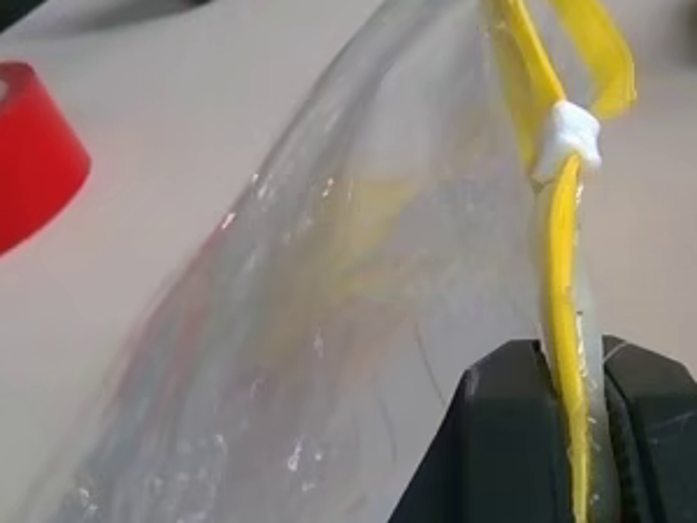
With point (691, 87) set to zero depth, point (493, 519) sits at -20.9 centimeters.
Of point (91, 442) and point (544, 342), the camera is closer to point (544, 342).
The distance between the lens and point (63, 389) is 27.9 centimeters.
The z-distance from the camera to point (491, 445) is 7.2 centimeters.
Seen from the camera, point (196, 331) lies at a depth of 26.7 centimeters.
